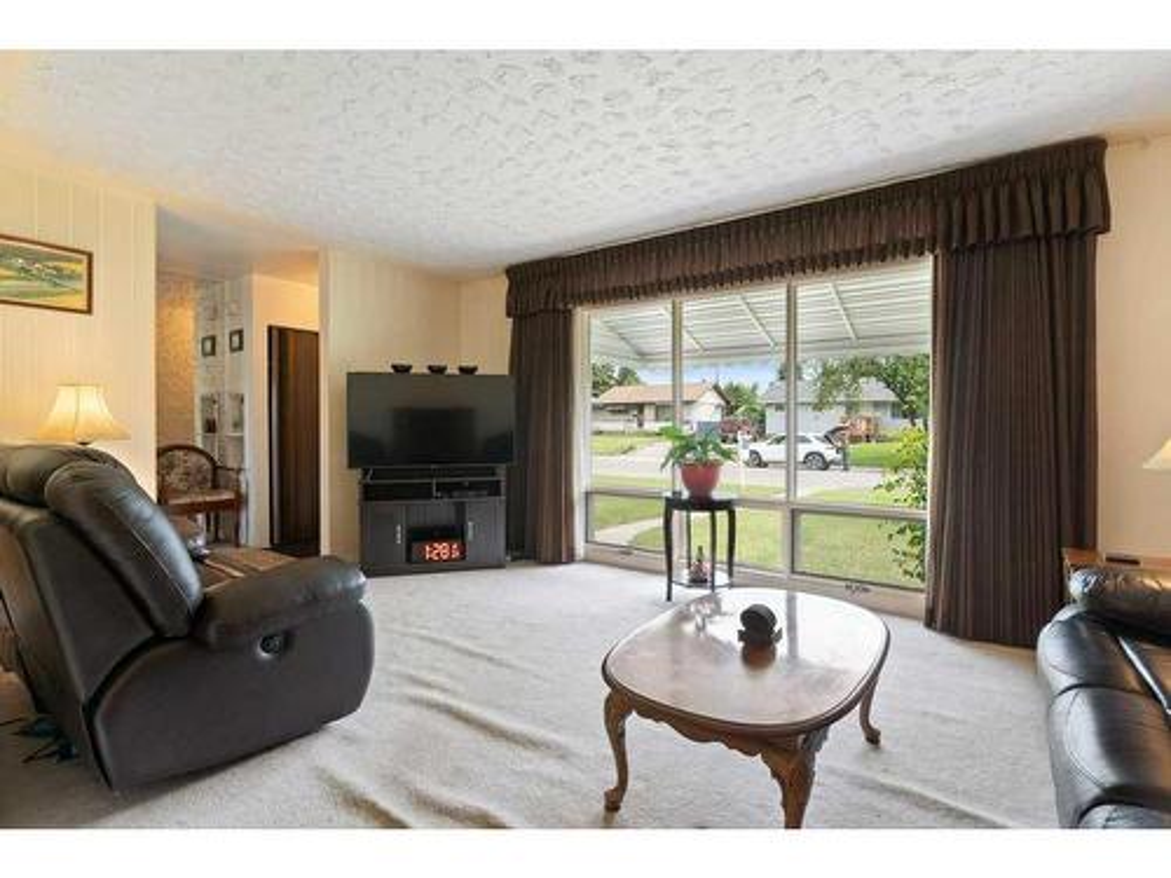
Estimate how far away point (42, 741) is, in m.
1.879
